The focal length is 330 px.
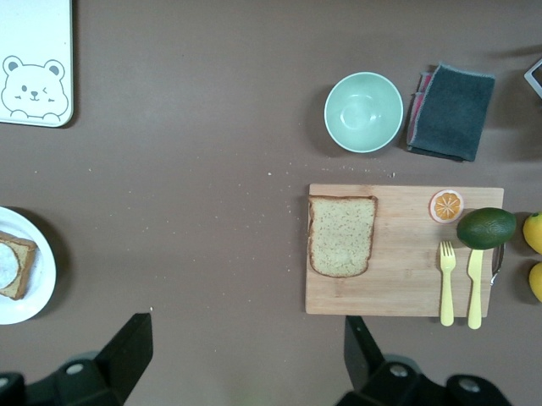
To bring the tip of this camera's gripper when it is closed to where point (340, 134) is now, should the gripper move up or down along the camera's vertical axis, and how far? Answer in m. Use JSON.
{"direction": "up", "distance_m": 0.174}

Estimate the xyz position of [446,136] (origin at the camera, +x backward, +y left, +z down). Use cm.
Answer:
(-53.3, -28.4, -11.1)

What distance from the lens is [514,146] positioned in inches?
21.64

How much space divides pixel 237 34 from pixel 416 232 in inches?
17.74

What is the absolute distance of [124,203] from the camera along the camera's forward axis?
1.937 feet

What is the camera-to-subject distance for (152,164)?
1.893 feet

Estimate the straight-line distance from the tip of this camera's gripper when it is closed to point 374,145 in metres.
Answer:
0.419

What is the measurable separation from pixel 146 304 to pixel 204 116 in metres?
0.368

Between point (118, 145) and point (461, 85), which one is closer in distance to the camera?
point (461, 85)

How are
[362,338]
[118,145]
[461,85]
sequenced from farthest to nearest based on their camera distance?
[118,145] > [461,85] > [362,338]

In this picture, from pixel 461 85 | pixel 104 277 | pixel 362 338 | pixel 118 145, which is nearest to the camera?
pixel 362 338

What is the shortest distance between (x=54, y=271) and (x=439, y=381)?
2.446 feet

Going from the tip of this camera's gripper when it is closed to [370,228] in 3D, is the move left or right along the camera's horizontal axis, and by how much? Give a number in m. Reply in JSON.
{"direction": "right", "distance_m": 0.175}

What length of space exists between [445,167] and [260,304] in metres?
0.411

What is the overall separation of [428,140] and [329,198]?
18.6 cm

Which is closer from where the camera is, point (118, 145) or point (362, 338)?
point (362, 338)

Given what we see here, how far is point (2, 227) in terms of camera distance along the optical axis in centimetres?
58.9

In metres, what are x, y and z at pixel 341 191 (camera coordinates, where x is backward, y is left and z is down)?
(-0.562, -0.118, -0.022)

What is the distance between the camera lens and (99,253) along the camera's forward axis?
0.608 m

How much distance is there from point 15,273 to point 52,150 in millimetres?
230

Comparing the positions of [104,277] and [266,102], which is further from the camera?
[104,277]

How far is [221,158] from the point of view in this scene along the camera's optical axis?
57.1 cm

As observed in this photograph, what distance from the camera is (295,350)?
0.625 meters

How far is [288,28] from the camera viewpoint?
533 mm

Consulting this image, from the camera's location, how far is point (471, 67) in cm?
53.2

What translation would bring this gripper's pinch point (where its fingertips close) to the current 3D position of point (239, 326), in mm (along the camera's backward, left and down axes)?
(-458, 54, 172)

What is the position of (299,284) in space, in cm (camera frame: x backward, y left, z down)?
(-60.5, -4.8, 14.8)
